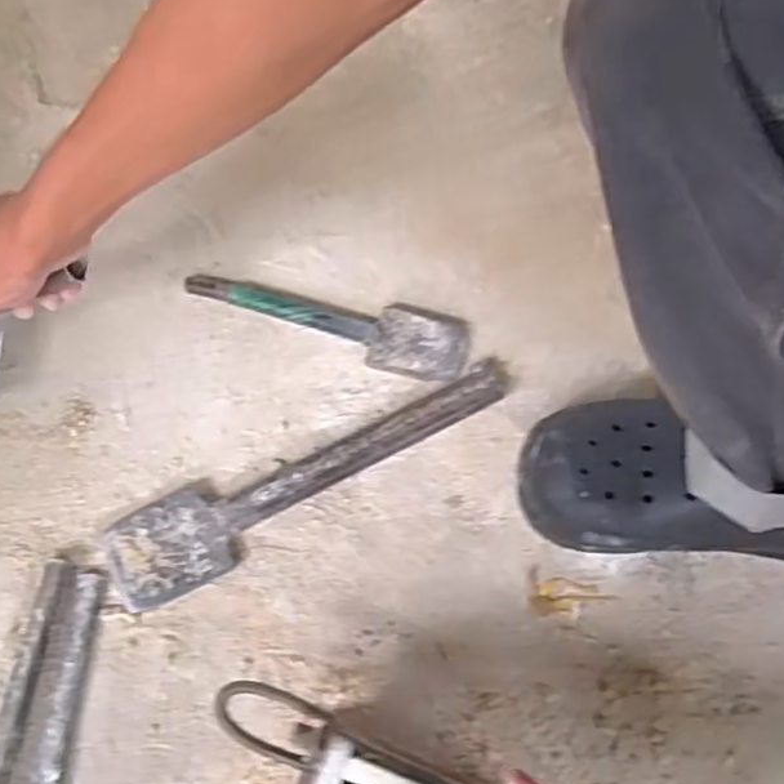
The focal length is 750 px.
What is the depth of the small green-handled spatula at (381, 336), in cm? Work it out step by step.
Edges: (184, 284), (470, 357)
True size across the view ≈ 25.1 cm
Size in the image = sqrt((470 - 184)^2 + (357 - 284)^2) = 295 px
Distance = focal length * true size / size in the image = 750 * 25.1 / 295 = 63.8 cm
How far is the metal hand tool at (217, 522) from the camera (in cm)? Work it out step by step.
Edges: (109, 578), (510, 376)
True size across the view ≈ 35.8 cm
Size in the image = sqrt((510 - 109)^2 + (578 - 376)^2) = 449 px
Distance = focal length * true size / size in the image = 750 * 35.8 / 449 = 59.8 cm
